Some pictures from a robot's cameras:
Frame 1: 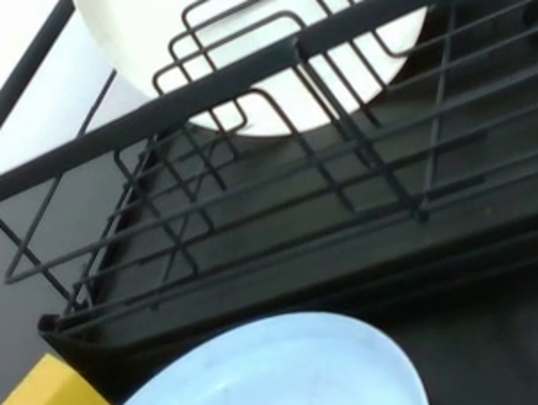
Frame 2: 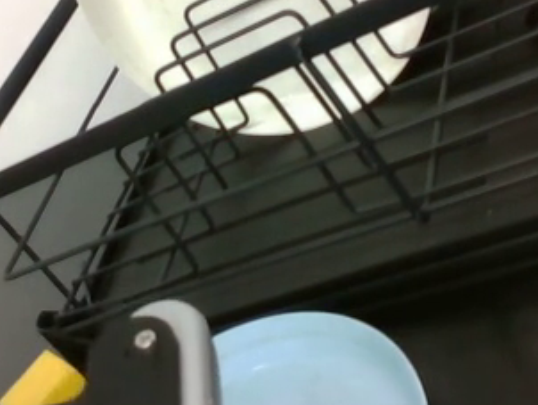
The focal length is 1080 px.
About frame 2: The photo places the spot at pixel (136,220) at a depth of 24.7 inches.
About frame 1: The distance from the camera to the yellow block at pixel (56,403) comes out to 20.3 inches.
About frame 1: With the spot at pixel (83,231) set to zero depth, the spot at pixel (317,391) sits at -8.7 inches.
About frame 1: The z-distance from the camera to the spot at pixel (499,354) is 16.6 inches.
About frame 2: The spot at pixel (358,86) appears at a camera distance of 22.6 inches.
